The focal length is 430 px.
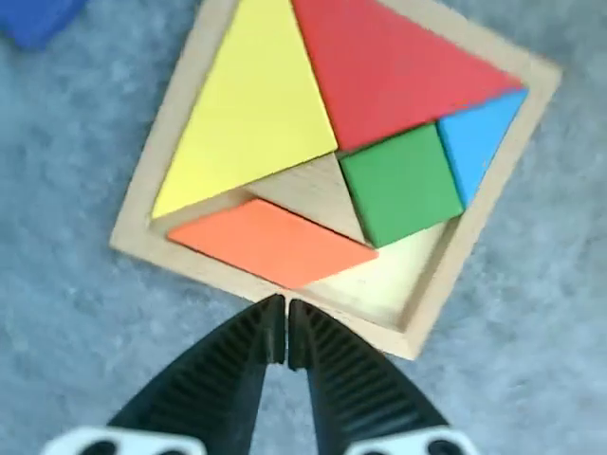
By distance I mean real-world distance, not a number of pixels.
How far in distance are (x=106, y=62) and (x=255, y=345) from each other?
0.109 m

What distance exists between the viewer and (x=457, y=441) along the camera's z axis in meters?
0.075

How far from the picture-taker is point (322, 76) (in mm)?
140

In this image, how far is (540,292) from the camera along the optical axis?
177 millimetres

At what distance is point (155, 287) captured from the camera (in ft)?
0.521

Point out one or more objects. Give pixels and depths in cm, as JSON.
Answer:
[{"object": "yellow triangle", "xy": [251, 104], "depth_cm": 14.1}, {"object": "light blue triangle", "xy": [479, 133], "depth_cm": 15.0}, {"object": "green square", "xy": [403, 180], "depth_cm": 15.0}, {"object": "red triangle", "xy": [379, 66], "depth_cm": 14.2}, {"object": "square wooden tray", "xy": [161, 123], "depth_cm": 14.3}, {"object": "small plain-wood triangle", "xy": [318, 194], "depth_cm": 15.0}]

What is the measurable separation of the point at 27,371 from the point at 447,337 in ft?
0.533

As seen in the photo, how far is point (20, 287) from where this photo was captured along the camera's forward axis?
0.504ft

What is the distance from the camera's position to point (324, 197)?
15.1 cm

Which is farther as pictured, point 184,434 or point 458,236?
point 458,236

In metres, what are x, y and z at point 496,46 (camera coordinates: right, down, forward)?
(0.062, -0.062, 0.147)

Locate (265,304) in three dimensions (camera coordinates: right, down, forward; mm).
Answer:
(-13, 21, 118)

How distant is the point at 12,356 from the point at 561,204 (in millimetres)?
218

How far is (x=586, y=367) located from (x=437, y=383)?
0.068 metres

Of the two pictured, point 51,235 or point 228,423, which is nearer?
point 228,423

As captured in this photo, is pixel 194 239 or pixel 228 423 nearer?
pixel 228 423

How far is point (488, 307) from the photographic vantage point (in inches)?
6.90

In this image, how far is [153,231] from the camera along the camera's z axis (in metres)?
0.149
